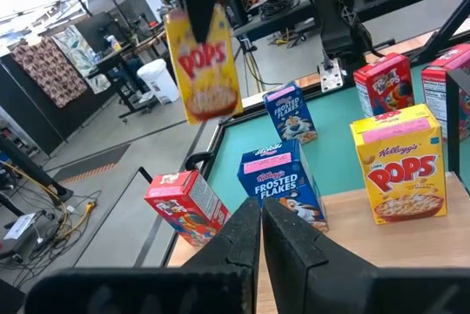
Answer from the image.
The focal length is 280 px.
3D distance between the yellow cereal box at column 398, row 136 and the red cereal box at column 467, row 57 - 23 cm
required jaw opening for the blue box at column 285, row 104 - 7 cm
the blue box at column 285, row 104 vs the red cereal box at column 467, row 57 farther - the blue box
